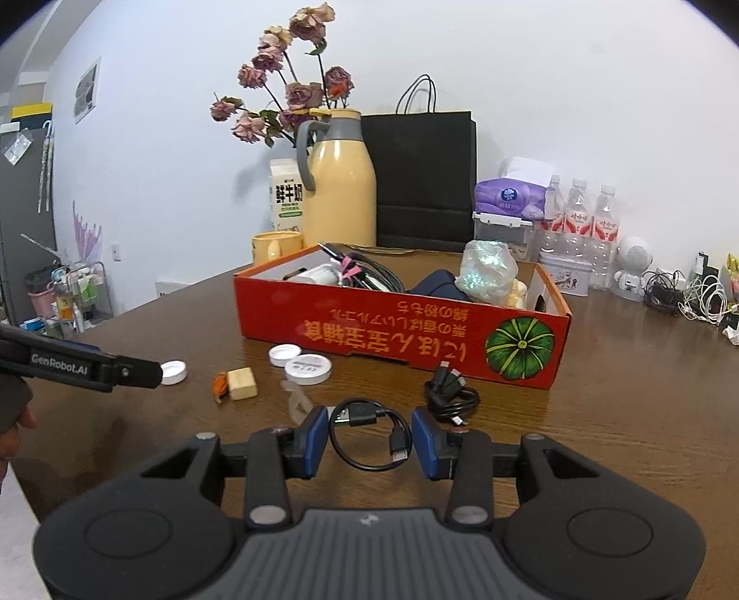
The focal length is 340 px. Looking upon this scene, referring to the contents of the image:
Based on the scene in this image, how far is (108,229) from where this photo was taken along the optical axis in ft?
4.237

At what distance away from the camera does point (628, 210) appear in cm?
54.9

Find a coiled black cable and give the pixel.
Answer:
(370, 433)

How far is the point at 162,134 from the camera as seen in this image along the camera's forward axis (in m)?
0.960

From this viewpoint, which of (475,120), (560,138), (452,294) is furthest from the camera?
(475,120)

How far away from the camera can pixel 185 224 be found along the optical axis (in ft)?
3.472

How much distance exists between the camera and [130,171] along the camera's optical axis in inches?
43.16

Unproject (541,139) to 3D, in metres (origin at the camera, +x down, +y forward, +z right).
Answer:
(-0.409, 0.577, 0.361)

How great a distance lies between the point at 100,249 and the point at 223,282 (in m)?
1.451

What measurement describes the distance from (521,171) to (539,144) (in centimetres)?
11.1

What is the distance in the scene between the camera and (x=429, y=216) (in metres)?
0.637

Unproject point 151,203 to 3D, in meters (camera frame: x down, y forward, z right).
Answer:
(-0.520, 1.099, -0.881)

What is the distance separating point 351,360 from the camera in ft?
1.059

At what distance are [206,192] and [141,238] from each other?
502mm

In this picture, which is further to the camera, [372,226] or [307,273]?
[372,226]

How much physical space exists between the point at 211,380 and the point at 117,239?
5.078ft

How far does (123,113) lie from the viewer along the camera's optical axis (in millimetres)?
1003
